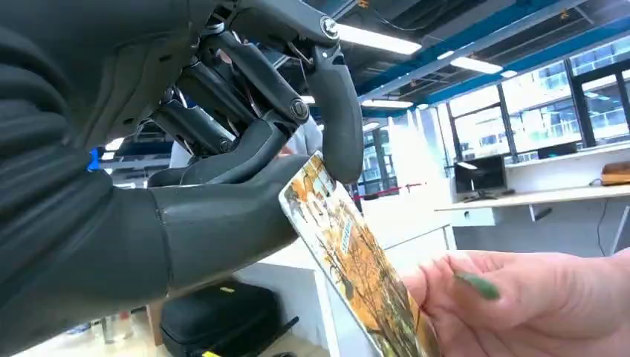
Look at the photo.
Given the point at x=282, y=321 and the point at x=395, y=255, return the one farther from the camera.
The point at x=282, y=321
From the camera, how far is the point at x=246, y=281?
~84.1 cm
How much distance lies between the point at x=246, y=281 and the point at x=395, y=255, point to point?
~59.3 cm
